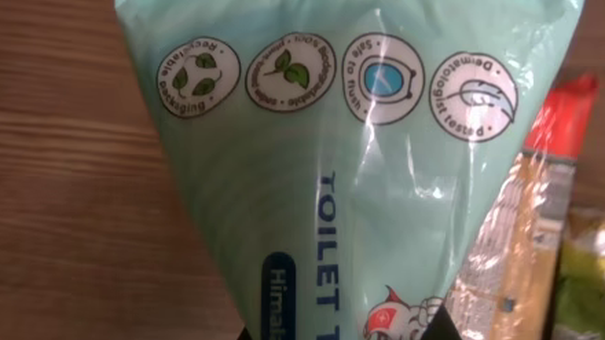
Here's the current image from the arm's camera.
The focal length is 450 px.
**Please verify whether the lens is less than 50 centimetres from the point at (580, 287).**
yes

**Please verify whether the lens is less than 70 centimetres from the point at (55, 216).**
yes

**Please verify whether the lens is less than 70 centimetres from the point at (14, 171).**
yes

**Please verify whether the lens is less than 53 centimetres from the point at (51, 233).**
yes

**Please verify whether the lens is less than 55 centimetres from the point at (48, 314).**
yes

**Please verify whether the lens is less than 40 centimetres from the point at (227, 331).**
yes

